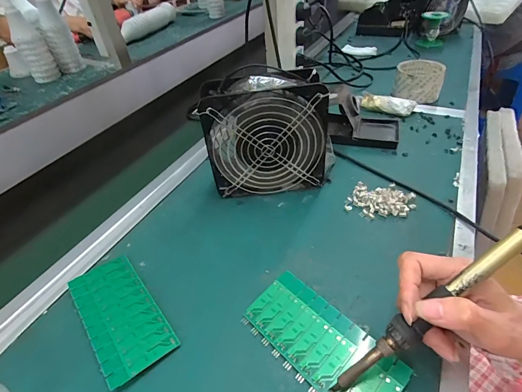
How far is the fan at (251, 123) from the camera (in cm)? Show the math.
Endpoints: (188, 117), (327, 117)
Actual size ≈ 18.1 cm
Apparent size = 327 - 188 = 139 px
Focal length ≈ 310 px
Distance = focal length · actual size / apparent size = 310 · 18.1 / 139 = 40.4 cm
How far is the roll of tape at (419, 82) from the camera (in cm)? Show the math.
Endpoints: (394, 81), (444, 80)
Actual size ≈ 9.6 cm
Apparent size = √((444 - 394)² + (81 - 80)²) = 50 px
Distance = focal length · actual size / apparent size = 310 · 9.6 / 50 = 59.5 cm
